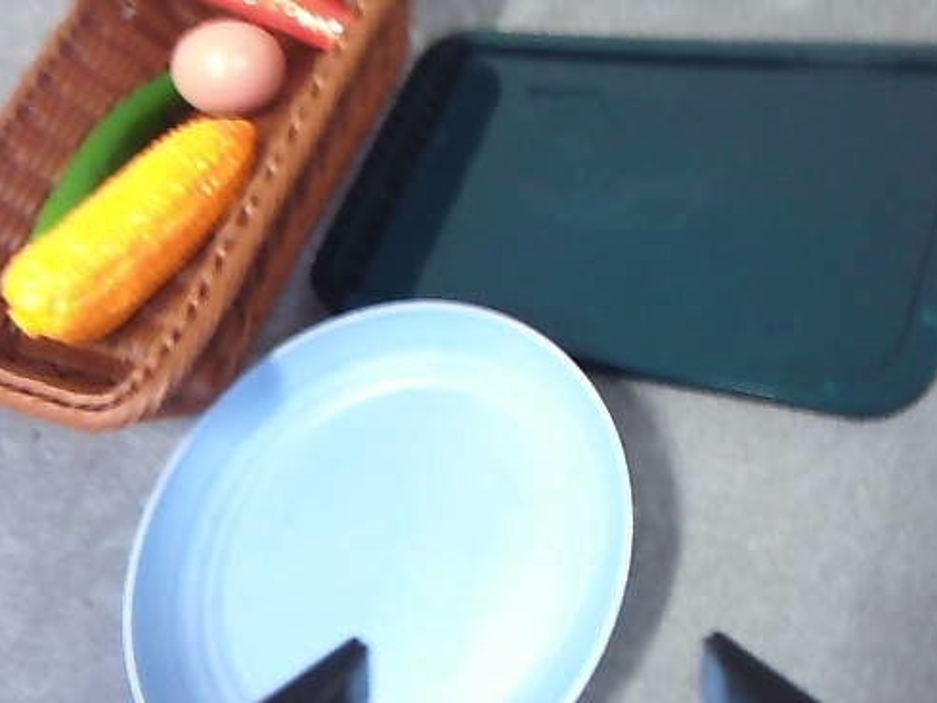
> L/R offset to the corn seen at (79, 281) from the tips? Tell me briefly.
It's 19.5 centimetres left.
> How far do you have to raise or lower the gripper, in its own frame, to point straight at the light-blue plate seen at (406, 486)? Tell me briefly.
It's 6.4 centimetres down.
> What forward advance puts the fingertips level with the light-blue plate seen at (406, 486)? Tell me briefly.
That'd be 21.3 centimetres.
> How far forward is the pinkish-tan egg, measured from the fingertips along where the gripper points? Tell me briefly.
35.9 centimetres from the fingertips.
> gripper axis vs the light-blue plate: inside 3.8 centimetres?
nope
